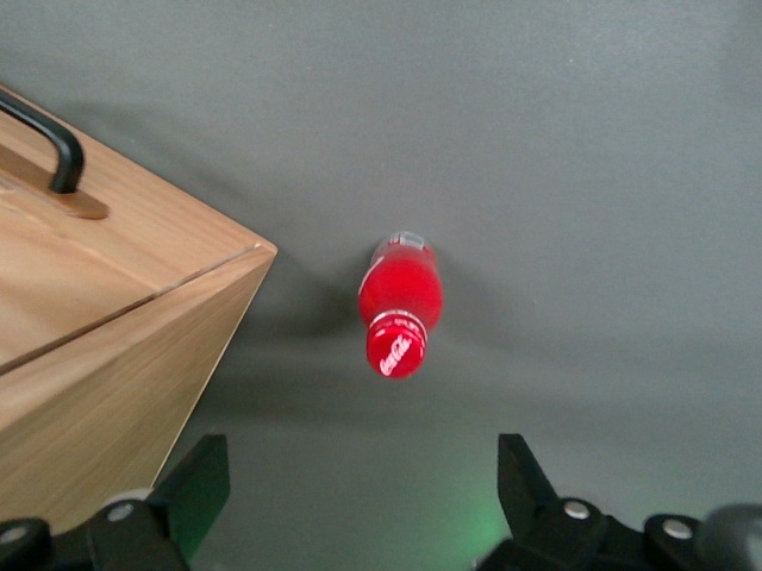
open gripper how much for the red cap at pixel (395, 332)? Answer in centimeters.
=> The estimated width of the red cap at pixel (395, 332) is 2.6 cm.
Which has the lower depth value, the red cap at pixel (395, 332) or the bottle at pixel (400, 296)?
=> Of the two, the red cap at pixel (395, 332) and the bottle at pixel (400, 296), the one nearest the camera is the red cap.
